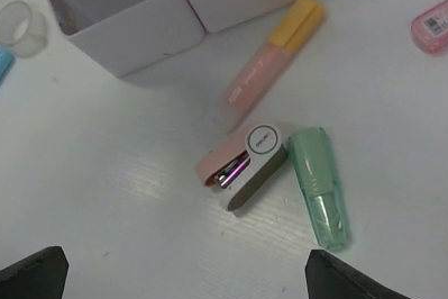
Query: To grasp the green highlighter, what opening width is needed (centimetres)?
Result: 2.5
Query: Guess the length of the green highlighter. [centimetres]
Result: 8.4
